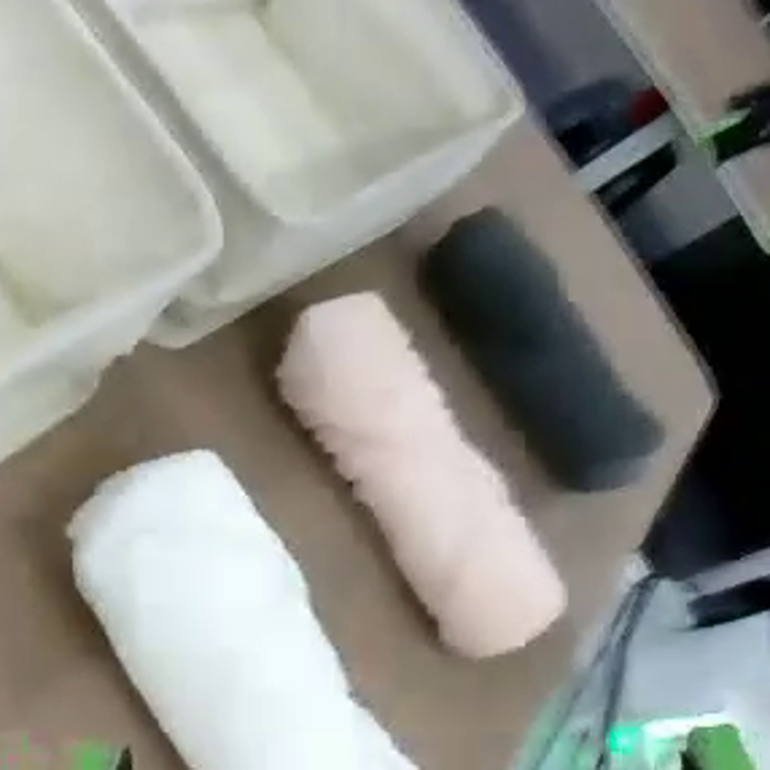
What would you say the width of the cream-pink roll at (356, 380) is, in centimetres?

My estimate is 6.5 centimetres.

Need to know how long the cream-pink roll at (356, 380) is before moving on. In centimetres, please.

Roughly 21.3 centimetres at its longest.

